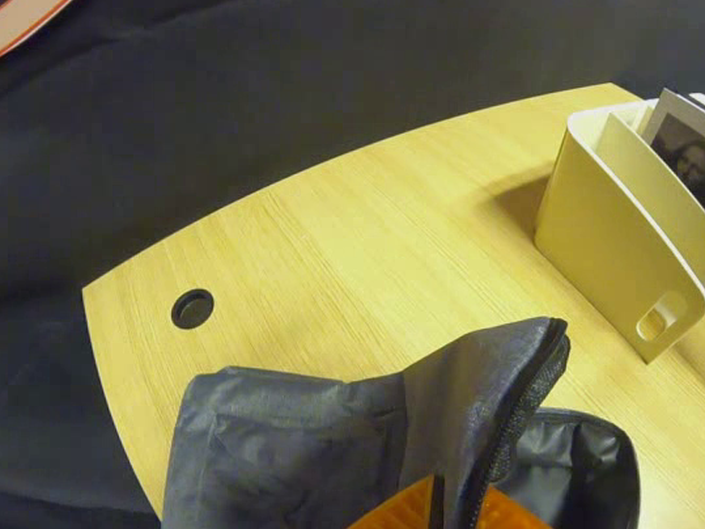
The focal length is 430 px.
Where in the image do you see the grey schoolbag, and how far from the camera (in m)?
(289, 455), 0.317 m

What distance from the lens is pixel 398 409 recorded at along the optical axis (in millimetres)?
330

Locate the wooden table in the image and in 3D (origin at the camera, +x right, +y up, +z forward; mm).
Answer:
(370, 235), at (21, 40, 498)

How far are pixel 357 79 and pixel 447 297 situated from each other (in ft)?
1.060

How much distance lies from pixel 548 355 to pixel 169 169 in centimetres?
45.9

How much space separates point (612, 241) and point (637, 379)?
0.168 m

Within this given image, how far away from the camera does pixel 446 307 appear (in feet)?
1.394

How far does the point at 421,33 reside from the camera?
44.7cm

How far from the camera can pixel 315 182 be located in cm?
56.8

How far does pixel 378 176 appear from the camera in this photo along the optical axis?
0.566 m

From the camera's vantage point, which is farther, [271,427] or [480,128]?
[480,128]

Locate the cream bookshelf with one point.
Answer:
(619, 235)

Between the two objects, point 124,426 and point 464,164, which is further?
point 464,164

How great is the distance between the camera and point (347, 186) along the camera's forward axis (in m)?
0.557

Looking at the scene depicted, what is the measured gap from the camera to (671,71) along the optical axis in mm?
714

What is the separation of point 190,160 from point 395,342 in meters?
0.332

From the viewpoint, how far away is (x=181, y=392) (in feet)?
1.284

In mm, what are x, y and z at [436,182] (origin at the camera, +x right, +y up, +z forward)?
(109, 128, 550)

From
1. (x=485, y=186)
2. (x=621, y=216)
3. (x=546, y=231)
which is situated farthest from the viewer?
(x=485, y=186)

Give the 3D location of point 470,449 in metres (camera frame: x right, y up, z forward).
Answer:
(0.034, -0.064, 0.113)
